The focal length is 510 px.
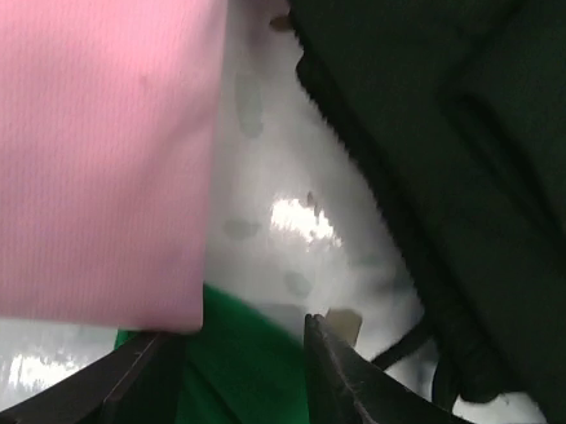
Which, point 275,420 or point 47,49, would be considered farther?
point 275,420

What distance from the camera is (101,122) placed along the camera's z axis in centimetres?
9.4

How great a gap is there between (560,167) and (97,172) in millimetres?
92

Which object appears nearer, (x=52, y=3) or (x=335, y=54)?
(x=52, y=3)

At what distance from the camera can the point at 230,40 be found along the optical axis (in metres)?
0.152

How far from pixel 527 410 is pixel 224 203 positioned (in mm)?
119

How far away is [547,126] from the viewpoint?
10.1 cm

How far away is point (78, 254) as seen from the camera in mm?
100

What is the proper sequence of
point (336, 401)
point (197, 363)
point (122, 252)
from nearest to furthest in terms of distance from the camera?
point (336, 401), point (122, 252), point (197, 363)

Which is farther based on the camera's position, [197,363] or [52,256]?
[197,363]

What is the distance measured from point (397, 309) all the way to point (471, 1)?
0.090m

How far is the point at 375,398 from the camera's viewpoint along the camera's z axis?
0.084 metres

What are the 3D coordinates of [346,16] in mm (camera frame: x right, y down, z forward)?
(13, -40, 106)

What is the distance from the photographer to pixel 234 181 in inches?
5.98

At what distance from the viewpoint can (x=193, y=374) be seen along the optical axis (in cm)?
15.0

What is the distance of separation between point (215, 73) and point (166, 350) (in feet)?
0.207

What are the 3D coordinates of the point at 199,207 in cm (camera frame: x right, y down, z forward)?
(-1.9, -0.1, 11.5)

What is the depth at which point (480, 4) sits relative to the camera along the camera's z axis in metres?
0.102

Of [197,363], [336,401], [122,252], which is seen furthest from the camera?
[197,363]

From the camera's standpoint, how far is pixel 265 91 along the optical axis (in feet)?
0.502

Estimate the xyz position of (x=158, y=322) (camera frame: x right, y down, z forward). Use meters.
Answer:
(-0.029, 0.026, 0.117)

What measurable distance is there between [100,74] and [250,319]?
86mm

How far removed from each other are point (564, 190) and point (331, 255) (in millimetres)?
69
